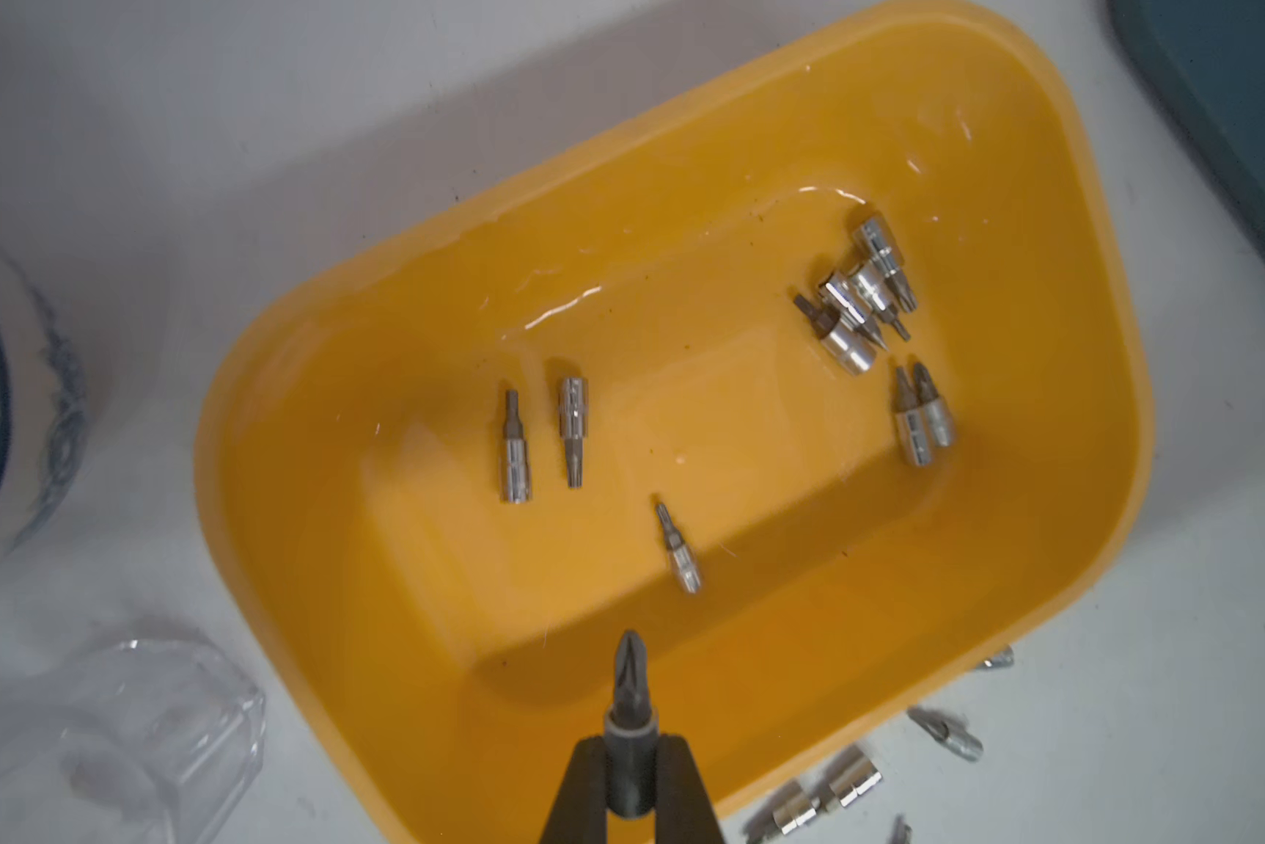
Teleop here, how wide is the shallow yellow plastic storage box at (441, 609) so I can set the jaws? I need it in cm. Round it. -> Approximately 17 cm
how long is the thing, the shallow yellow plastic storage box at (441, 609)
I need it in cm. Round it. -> Approximately 26 cm
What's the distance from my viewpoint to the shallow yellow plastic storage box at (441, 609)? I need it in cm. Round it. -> Approximately 19 cm
